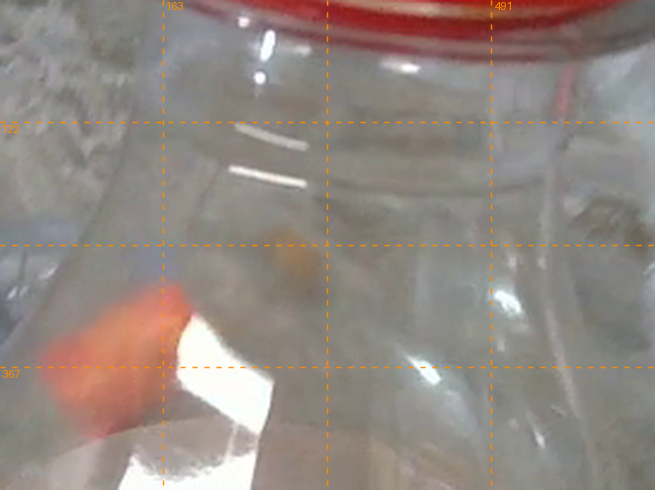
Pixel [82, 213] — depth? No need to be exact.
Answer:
I'd estimate 55 centimeters.
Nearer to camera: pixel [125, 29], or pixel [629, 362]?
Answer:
Pixel [629, 362] is closest.
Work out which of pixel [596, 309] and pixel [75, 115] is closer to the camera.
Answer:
Pixel [596, 309].
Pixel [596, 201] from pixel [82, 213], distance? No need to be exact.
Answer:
About 29 centimeters, straight-line.
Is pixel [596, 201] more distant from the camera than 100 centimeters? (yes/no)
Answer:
no
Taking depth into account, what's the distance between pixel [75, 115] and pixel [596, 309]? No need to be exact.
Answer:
approx 34 centimeters
